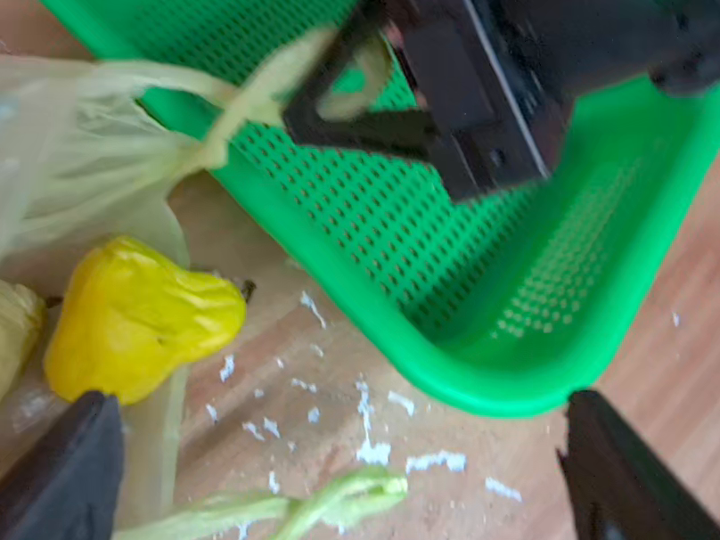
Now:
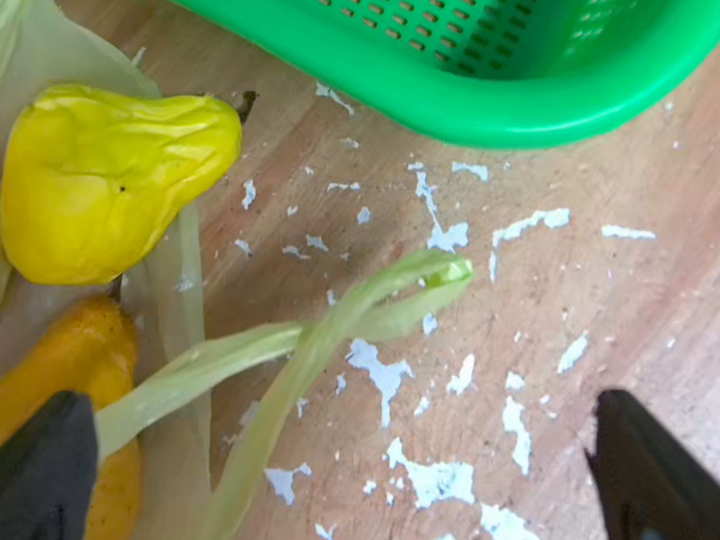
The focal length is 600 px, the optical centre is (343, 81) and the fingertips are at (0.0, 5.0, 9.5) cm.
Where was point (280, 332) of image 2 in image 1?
[271, 499]
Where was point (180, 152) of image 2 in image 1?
[202, 322]
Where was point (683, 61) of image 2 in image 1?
[573, 386]
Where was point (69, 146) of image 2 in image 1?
[133, 295]
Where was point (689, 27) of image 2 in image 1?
[581, 361]
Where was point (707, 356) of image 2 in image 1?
out of view
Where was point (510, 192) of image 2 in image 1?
[426, 430]
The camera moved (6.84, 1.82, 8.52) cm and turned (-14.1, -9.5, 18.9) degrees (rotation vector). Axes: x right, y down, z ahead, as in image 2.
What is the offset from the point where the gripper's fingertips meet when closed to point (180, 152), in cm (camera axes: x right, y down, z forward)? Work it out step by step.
Same point in image 1: (202, 322)
Lens distortion: small
With the camera's turn undone = (202, 322) rotated by (14.1, 9.5, -18.9) degrees = (364, 177)
Parallax in x = 364 − 180 = 184 px
Pixels from centre = 364 − 343 = 21 px
Depth = (focal length × move right − pixels from centre × move ahead) / parallax = (600 × 6.84 − 21 × 8.52) / 184 = (4104 − 178.92) / 184 = 3925.08 / 184 = 21.3 cm
Right of the camera = (x − centre x) × depth / focal length = (180 − 343) × 21.3 / 600 = -5.8 cm
Down from the camera = (y − centre y) × depth / focal length = (152 − 81) × 21.3 / 600 = 2.5 cm
From the fingertips = (right, down, depth) − fingertips = (-5.8, 2.5, 21.3) − (0.0, 5.0, 9.5) = (-5.8, -2.5, 11.8) cm
Between the fingers? no
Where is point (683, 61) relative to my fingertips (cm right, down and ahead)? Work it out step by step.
Same point in image 1: (573, 386)
Lens distortion: small, but non-square pixels can throw off triangulation
Depth ≈ 14.7 cm
Right of the camera = (x − centre x) × depth / focal length = (683 − 343) × 14.7 / 600 = 8.3 cm
Down from the camera = (y − centre y) × depth / focal length = (61 − 81) × 14.7 / 600 = -0.5 cm
From the fingertips = (right, down, depth) − fingertips = (8.3, -0.5, 14.7) − (0.0, 5.0, 9.5) = (8.3, -5.5, 5.2) cm
Between the fingers? no
